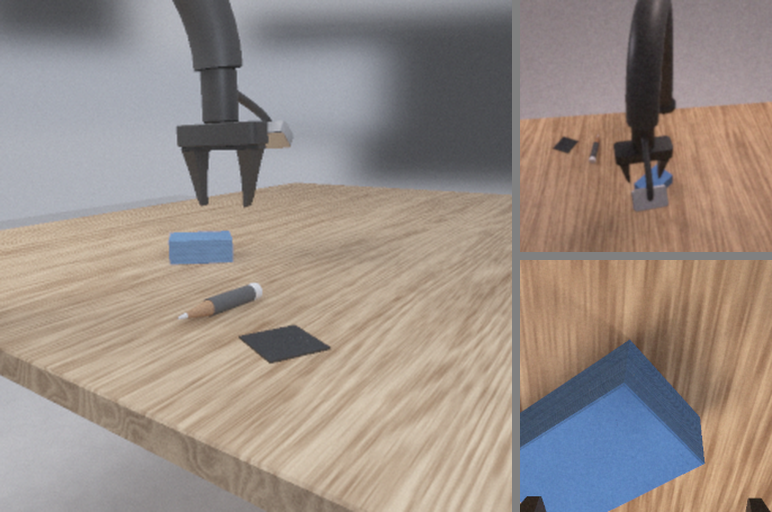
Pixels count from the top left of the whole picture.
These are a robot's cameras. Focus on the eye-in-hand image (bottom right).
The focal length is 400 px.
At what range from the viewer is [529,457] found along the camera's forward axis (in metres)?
0.184

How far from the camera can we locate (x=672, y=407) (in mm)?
186

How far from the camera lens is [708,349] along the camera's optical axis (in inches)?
7.40

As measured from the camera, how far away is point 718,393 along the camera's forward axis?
0.665ft

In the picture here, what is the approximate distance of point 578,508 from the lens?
20.5 centimetres

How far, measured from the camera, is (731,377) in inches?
7.74

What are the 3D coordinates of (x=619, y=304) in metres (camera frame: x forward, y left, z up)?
(0.177, 0.011, 0.035)

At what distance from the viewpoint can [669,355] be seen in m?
0.191

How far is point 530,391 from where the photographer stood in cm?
20.6

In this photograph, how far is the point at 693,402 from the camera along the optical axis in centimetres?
20.7

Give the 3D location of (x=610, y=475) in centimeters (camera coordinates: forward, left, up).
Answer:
(19.0, 1.7, -4.2)
